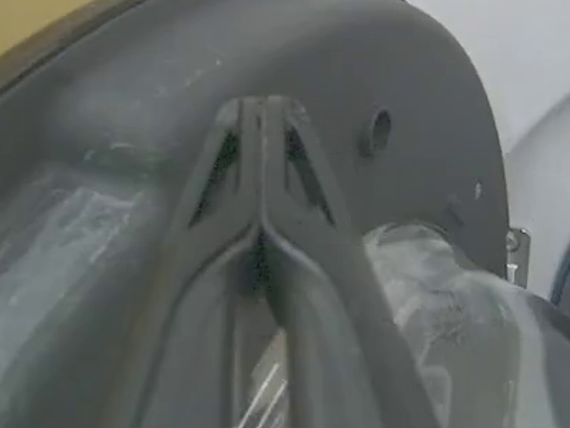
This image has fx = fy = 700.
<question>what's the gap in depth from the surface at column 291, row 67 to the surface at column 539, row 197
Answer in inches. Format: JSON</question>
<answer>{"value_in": 12.1}</answer>
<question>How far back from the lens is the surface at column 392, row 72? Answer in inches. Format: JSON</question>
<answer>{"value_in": 7.7}</answer>
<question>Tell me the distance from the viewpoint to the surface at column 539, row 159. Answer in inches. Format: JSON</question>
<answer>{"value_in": 17.6}</answer>
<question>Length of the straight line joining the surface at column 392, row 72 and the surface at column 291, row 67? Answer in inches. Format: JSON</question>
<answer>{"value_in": 2.1}</answer>
